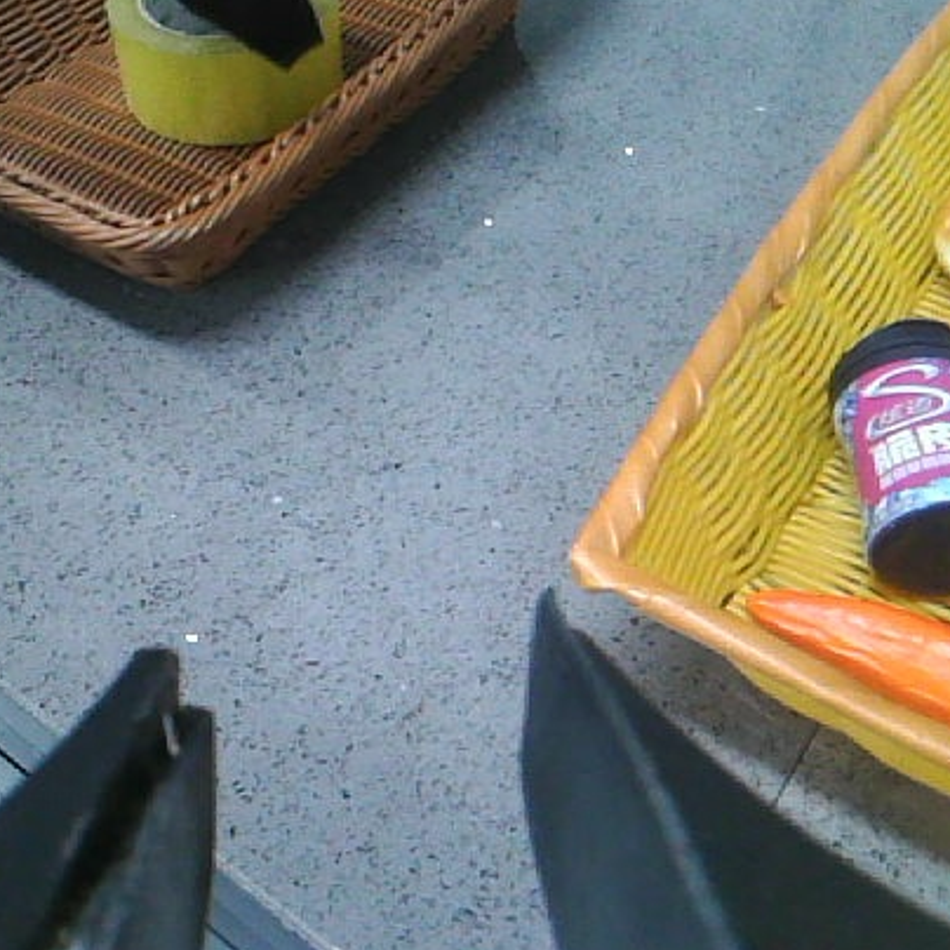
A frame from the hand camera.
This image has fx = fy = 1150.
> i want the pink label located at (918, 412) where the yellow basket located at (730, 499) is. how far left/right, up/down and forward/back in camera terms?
5.6 centimeters left, 2.8 centimeters down, 0.6 centimeters forward
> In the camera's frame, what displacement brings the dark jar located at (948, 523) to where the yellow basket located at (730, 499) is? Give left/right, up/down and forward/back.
5.4 centimeters left, 0.5 centimeters up, 2.7 centimeters forward
